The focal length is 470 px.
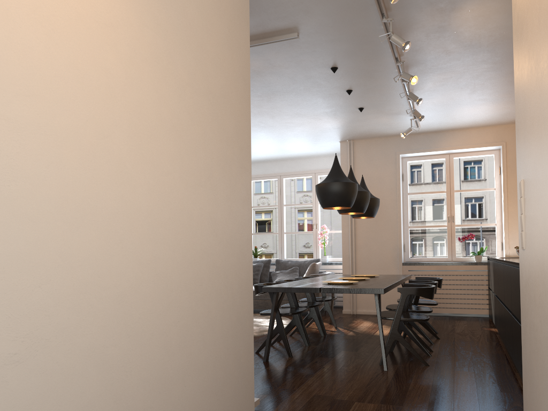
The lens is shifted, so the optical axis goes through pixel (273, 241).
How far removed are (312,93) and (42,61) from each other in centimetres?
434

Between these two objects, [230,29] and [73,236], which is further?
[230,29]

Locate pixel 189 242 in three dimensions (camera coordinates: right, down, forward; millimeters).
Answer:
(-364, 7, 2046)

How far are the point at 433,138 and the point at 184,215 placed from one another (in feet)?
19.8

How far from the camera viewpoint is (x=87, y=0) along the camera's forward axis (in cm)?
150

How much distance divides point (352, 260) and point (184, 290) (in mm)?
5815

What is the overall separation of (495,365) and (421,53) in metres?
2.84

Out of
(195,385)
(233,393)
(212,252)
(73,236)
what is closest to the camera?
(73,236)

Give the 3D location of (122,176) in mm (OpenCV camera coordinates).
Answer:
(-526, -223, 1640)

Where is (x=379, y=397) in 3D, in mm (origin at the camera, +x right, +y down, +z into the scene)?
(708, 1052, 3187)

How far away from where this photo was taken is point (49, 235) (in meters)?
1.34

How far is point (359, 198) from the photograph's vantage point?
507 centimetres

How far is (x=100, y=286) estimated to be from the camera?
5.01ft

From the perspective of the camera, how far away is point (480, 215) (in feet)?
175

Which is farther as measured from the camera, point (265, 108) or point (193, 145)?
point (265, 108)

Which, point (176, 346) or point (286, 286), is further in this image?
point (286, 286)

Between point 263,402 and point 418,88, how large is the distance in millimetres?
3873

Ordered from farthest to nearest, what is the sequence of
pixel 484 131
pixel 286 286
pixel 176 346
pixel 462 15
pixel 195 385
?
pixel 484 131, pixel 286 286, pixel 462 15, pixel 195 385, pixel 176 346

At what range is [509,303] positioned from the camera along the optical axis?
404 cm

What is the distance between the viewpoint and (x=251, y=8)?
3.49 m

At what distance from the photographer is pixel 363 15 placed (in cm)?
362

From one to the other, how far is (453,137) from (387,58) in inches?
123

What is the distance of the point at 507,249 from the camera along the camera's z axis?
22.2ft
